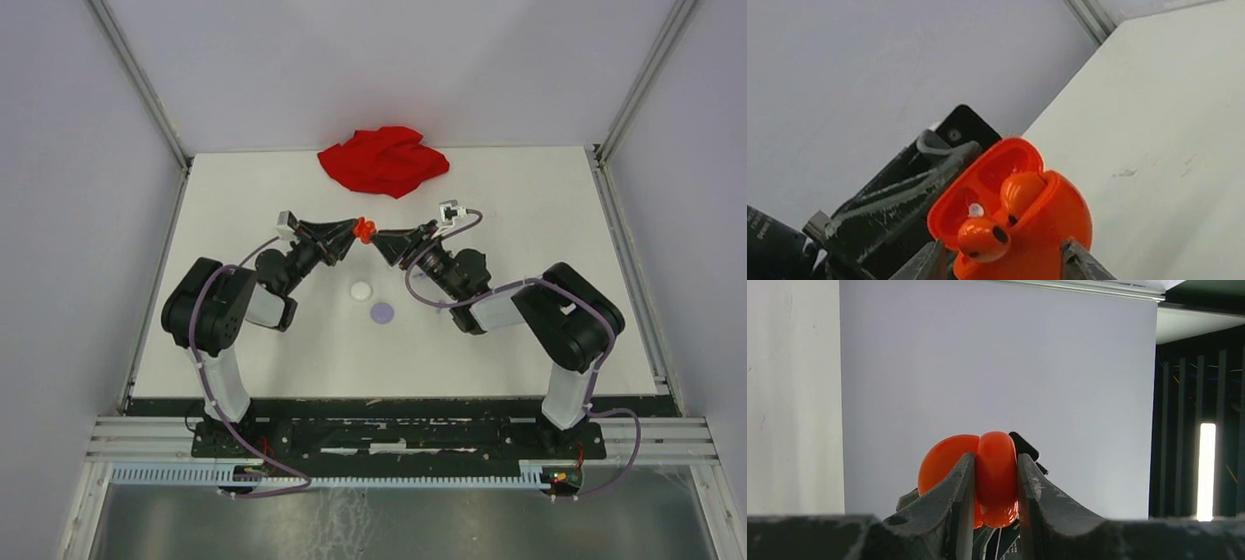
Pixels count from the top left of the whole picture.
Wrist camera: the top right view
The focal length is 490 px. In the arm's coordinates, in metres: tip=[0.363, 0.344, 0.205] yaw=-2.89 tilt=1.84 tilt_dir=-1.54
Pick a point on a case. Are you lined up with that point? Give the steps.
Case: pixel (1030, 256)
Going straight down, the gripper lands at: (1002, 250)
Gap right in the picture ≈ 0.005 m
Gap up in the picture ≈ 0.002 m
Picture right, in the arm's axes = (cos(yaw), sin(yaw)) = (cos(-2.89), sin(-2.89)) = (-0.969, -0.249)
Picture up, in the arm's axes = (-sin(yaw), cos(yaw)) = (0.249, -0.969)
Move = gap right × picture right + gap up × picture up = 0.005 × (-0.969, -0.249) + 0.002 × (0.249, -0.969) = (-0.004, -0.003) m
New position = tip + move = (0.363, 0.344) + (-0.004, -0.003) = (0.359, 0.341) m
Distance to move = √((-0.004)² + (-0.003)²) = 0.005 m
Lined up (within 0.02 m)? 0.005 < 0.02, so yes
